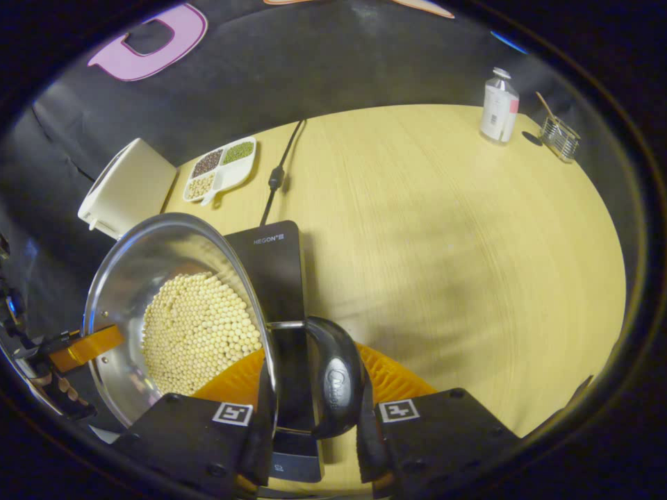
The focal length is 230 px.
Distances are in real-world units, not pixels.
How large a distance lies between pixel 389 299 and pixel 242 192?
29.7cm

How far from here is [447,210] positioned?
261 mm

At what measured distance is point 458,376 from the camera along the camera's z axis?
0.170 m

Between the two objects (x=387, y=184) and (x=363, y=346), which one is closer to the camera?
(x=363, y=346)

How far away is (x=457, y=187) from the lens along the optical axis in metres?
0.272

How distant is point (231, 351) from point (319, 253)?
6.33 inches

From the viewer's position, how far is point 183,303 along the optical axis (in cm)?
19.6

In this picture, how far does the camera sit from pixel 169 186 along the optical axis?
1.278 ft

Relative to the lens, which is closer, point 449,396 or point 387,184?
point 449,396

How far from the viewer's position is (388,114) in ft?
1.245

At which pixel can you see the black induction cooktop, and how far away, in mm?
(278, 264), 206 mm

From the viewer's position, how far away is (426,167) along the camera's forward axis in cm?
29.8

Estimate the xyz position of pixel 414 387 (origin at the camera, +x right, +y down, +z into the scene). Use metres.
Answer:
(0.040, 0.072, 0.082)

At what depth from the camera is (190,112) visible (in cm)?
32.0

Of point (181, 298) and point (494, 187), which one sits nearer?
point (181, 298)

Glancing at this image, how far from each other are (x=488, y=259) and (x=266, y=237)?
0.845ft

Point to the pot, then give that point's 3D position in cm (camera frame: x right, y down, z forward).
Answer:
(156, 250), at (-18.5, -0.1, 18.1)

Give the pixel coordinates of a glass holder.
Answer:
(559,135)

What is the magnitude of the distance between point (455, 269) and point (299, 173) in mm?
278

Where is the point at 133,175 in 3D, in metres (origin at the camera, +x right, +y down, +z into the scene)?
(-0.372, -0.169, 0.272)

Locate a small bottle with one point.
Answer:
(498, 104)
